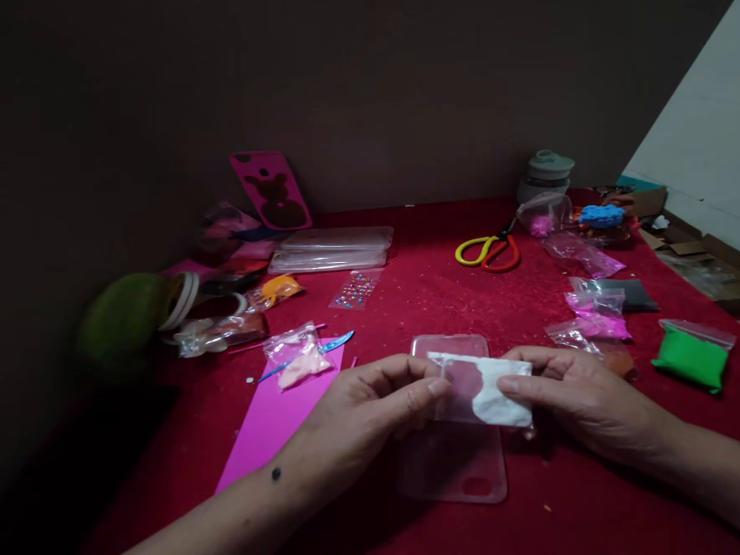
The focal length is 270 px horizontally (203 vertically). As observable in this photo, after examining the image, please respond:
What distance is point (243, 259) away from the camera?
1.464ft

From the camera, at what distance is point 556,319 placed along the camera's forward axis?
261 mm

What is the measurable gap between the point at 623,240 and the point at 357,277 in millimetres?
373

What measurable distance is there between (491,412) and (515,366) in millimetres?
43

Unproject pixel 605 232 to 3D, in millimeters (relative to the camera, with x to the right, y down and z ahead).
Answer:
(322, -82, 303)

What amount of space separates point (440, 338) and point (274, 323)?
20.1cm

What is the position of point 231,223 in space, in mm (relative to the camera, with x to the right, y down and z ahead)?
(-229, -124, 515)

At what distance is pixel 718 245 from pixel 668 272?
52.68 inches

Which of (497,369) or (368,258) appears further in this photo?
(368,258)

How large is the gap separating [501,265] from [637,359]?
7.65 inches

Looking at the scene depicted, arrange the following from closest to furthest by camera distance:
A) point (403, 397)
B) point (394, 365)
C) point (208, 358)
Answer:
point (403, 397)
point (394, 365)
point (208, 358)

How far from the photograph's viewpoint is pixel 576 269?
0.995 feet

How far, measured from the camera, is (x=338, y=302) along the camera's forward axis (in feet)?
1.161

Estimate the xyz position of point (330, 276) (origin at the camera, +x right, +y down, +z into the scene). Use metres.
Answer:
(-0.051, -0.002, 0.394)

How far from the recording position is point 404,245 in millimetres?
414

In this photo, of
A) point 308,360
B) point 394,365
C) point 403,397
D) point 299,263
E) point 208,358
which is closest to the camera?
point 403,397

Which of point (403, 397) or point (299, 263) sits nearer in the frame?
point (403, 397)

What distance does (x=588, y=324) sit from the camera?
234mm

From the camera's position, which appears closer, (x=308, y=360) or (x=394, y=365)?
(x=394, y=365)

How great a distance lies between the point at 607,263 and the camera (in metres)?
0.292

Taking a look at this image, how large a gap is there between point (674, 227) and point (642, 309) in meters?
1.536

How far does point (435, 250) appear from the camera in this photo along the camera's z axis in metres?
0.394

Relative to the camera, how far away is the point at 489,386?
0.177 m
